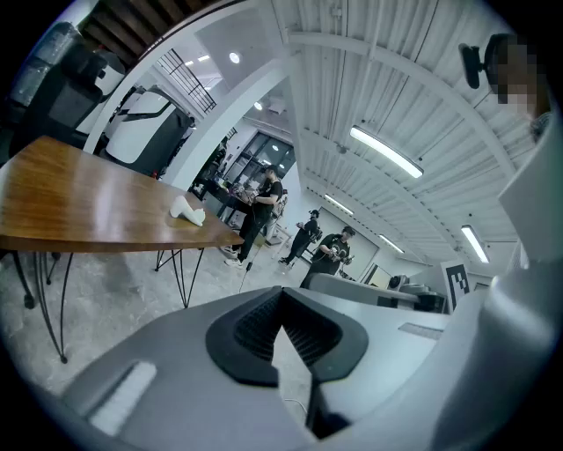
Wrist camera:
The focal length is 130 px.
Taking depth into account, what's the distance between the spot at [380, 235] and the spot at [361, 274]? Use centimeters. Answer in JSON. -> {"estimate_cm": 137.7}
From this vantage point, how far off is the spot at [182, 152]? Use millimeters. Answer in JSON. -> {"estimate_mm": 1073}
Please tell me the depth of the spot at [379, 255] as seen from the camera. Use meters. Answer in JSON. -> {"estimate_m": 3.650}
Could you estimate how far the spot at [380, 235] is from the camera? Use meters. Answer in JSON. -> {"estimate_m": 3.684}
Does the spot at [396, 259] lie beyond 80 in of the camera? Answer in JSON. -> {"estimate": true}
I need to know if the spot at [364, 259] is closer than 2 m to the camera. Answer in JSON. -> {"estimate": false}
